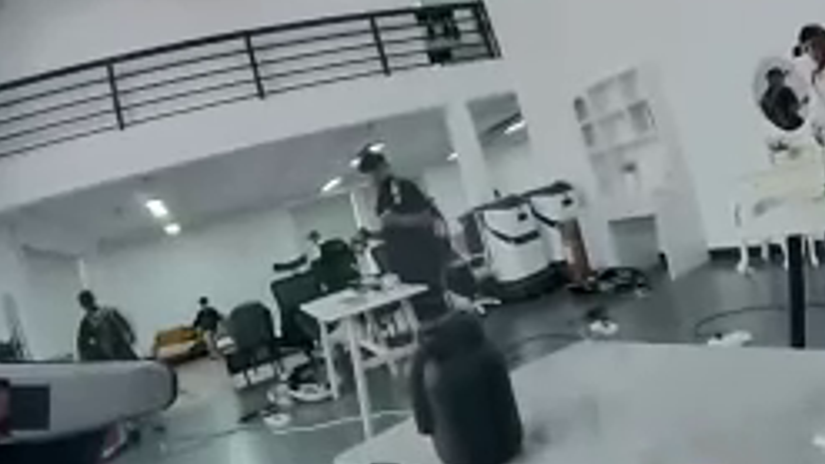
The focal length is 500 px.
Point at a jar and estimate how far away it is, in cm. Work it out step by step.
Location: (469, 388)
Edge pixels: (412, 405), (509, 381)
Span in the image = sqrt((509 - 412)^2 + (405 - 381)^2) = 100 px
Physical span: about 13.7 cm
Depth = focal length * physical span / span in the image = 500 * 13.7 / 100 = 68.5 cm
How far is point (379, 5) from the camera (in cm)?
571.2
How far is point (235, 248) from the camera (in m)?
8.857
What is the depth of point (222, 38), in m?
5.008
